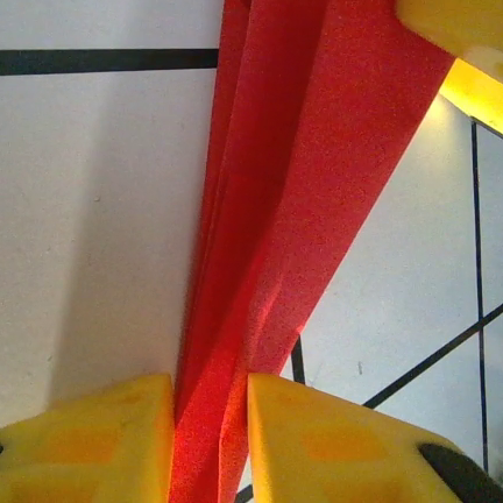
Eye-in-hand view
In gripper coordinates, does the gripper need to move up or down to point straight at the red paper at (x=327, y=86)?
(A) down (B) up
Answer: (B)
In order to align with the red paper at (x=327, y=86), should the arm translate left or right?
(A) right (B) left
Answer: (A)
